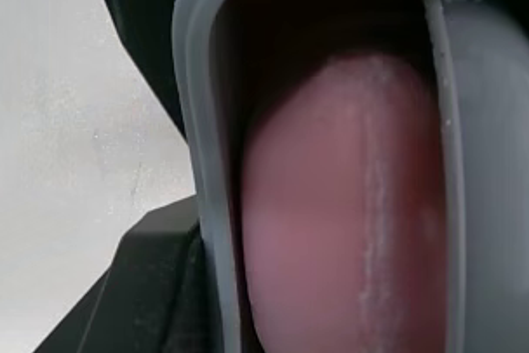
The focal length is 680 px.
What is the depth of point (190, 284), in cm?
6.7
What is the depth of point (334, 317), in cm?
6.1
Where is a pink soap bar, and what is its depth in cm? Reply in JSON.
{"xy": [343, 195], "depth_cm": 6.0}
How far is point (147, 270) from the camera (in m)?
0.07
